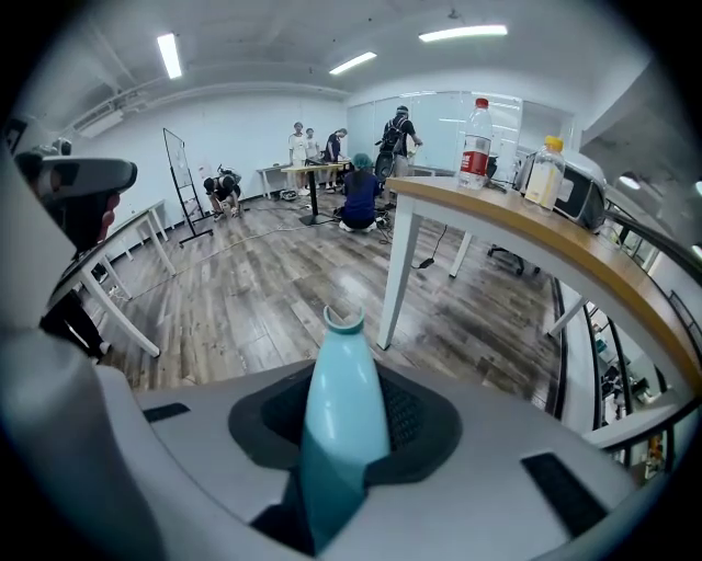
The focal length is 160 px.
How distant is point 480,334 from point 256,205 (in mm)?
4274

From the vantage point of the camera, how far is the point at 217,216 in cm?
278.1

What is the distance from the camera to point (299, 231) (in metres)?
1.974

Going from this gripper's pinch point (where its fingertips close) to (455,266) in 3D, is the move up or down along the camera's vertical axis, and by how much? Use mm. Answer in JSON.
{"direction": "up", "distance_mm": 149}

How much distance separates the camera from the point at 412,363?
747 millimetres

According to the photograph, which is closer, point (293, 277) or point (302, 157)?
point (293, 277)

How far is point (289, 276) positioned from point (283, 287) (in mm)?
135

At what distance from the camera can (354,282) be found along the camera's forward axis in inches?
48.59

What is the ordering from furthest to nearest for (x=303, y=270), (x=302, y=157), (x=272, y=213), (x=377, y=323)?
(x=302, y=157)
(x=272, y=213)
(x=303, y=270)
(x=377, y=323)

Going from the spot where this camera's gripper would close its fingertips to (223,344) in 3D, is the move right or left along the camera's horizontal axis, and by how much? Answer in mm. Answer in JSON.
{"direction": "left", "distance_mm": 744}

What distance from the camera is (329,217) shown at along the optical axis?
2314 millimetres

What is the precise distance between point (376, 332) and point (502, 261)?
173.3 cm

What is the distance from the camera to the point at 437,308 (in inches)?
39.89

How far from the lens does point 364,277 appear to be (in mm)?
1271

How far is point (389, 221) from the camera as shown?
205.0 cm

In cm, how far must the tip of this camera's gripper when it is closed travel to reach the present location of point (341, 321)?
87.0

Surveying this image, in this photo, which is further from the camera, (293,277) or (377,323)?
(293,277)

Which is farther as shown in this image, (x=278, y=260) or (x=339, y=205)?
(x=339, y=205)

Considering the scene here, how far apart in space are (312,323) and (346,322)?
0.201 m

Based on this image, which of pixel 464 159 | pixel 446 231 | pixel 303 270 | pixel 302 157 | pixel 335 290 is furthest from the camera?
pixel 302 157

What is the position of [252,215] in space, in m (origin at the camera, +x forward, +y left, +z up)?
(2.679, 1.786, 1.169)

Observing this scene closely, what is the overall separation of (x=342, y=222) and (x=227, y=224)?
2119mm

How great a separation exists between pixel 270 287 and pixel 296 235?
3.080 ft

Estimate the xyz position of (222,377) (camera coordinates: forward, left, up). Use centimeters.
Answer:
(65.5, 66.3, -51.2)

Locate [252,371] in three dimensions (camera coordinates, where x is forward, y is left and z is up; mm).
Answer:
(703, 492, -472)

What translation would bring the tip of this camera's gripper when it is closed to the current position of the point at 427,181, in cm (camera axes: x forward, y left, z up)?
(23.9, -19.3, 28.9)

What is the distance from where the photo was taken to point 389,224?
2115 millimetres
